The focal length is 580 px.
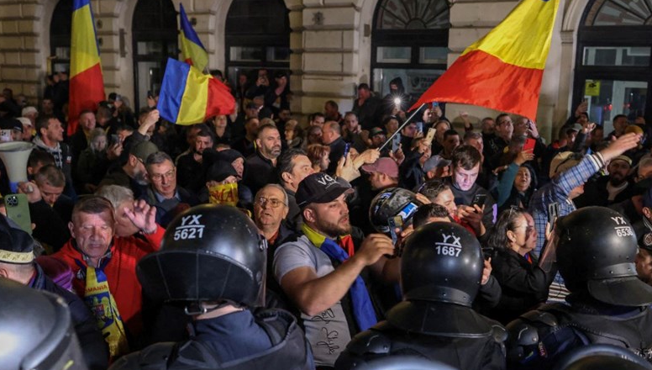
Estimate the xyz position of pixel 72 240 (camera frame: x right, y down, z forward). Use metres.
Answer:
(-1.40, 0.30, 3.34)

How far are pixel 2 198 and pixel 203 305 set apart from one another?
3.19 meters

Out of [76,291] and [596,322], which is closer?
[596,322]

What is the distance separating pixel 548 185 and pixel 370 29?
8.54m

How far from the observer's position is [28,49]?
17731 mm

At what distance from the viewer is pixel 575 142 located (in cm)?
793

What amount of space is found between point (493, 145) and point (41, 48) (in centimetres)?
1471

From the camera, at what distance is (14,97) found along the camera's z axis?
17.9 metres

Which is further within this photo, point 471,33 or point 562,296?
point 471,33

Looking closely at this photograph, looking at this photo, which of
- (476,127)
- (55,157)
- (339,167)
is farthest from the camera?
(476,127)

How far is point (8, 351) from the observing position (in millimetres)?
1084

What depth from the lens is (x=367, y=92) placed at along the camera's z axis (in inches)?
445

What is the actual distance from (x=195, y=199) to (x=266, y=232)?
6.80 ft

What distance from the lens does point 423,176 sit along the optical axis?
6195mm

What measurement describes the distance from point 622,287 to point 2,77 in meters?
20.2

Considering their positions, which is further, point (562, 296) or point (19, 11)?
point (19, 11)

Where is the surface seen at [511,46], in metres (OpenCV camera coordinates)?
(1.73, -1.29, 5.33)

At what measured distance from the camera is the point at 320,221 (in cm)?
312

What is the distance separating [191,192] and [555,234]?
4.05 metres

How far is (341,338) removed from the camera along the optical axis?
281cm

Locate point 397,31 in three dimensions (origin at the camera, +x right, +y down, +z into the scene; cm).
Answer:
(146, -311, 1170)

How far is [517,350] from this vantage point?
2.18m

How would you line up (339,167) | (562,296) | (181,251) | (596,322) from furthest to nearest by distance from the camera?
(339,167), (562,296), (596,322), (181,251)
